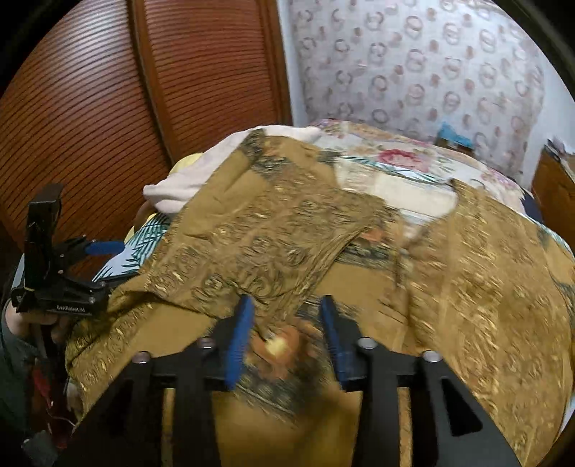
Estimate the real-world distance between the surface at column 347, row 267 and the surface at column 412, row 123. ~1880 mm.
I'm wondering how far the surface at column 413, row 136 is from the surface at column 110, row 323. ~2082 mm.
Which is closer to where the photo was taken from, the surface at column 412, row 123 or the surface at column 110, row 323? The surface at column 110, row 323.
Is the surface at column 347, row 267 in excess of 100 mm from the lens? Yep.
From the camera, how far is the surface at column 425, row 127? ~1380 mm.
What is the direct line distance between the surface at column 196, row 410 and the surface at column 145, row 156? ~862 mm.
